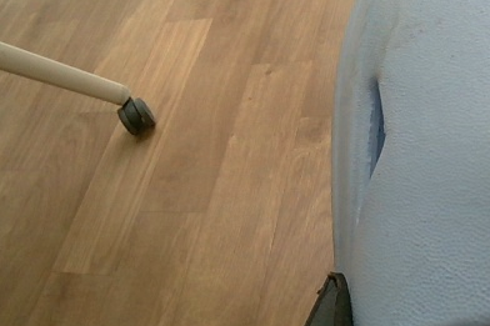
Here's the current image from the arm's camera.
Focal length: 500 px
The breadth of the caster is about 48 mm.
